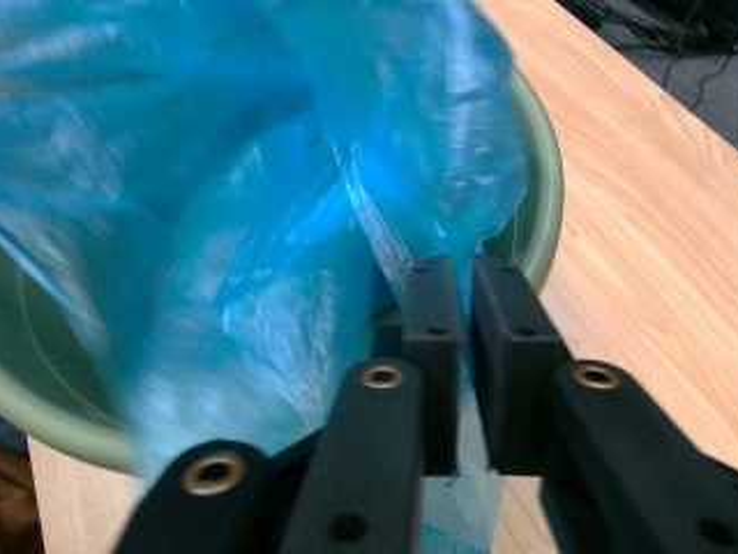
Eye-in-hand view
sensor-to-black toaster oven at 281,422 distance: Not found.
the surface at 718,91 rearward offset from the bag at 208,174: 112.9 cm.
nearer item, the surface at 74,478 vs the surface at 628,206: The surface at 74,478.
